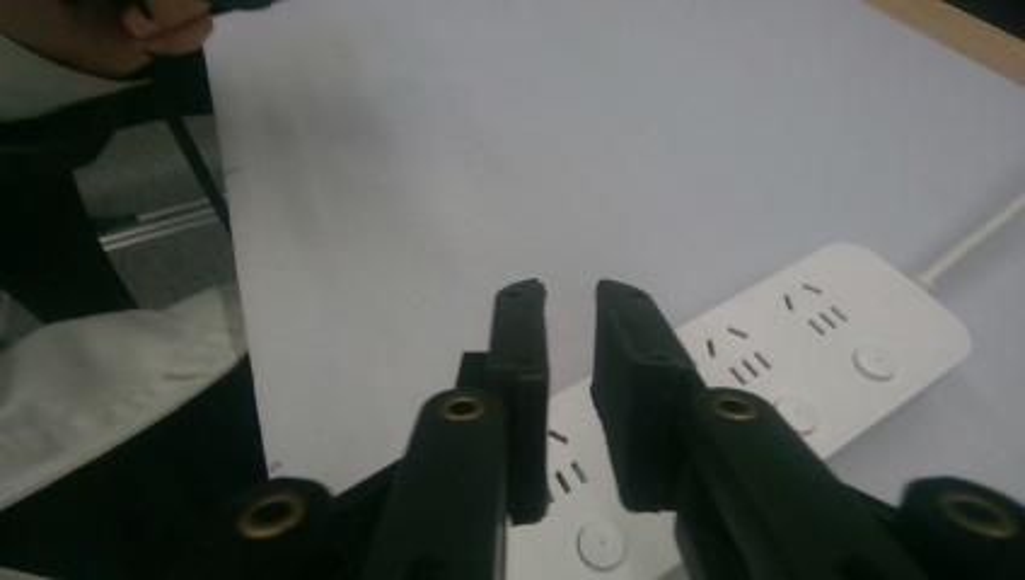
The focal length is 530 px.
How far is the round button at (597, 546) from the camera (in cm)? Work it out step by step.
Real size ≈ 1.5 cm
Endpoints: (578, 546), (627, 546)
Size in the image = 627 - 578 = 49 px
Distance from the camera = focal length · real size / size in the image = 530 · 1.5 / 49 = 16.2 cm
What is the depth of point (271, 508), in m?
0.06
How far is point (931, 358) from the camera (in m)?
0.20
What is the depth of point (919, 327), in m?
0.20
